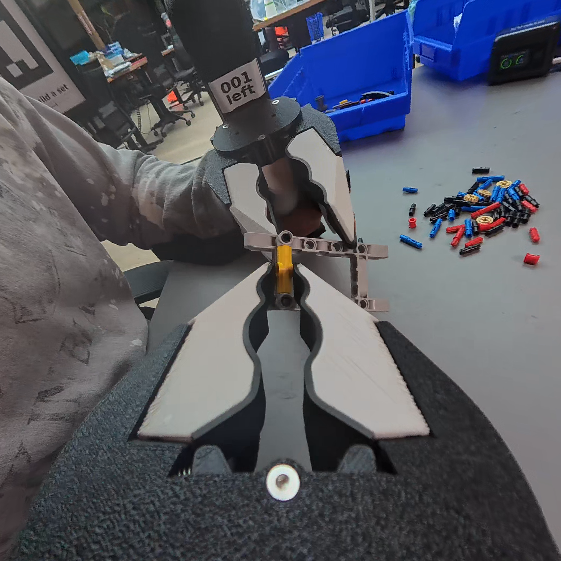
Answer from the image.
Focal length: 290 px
The spot at pixel [449, 85] appears at a camera distance of 51.8 cm.
The spot at pixel [503, 431] appears at a camera distance of 15.4 cm.
The spot at pixel [322, 0] appears at a camera distance of 225.6 cm.
